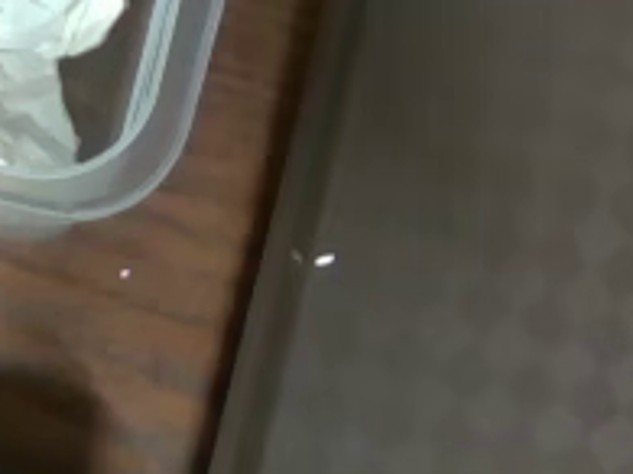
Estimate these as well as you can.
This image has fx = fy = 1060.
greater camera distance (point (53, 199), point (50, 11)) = point (50, 11)
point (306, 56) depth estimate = 0.29 metres
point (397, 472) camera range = 0.27 metres
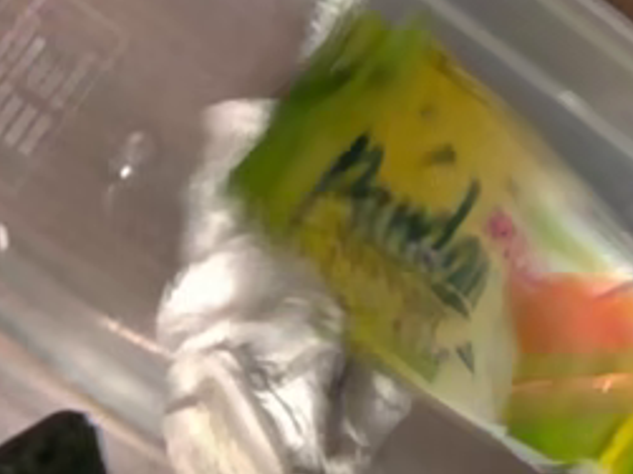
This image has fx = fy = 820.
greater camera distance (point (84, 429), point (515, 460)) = point (515, 460)
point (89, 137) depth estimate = 0.22 metres
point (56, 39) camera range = 0.21 metres
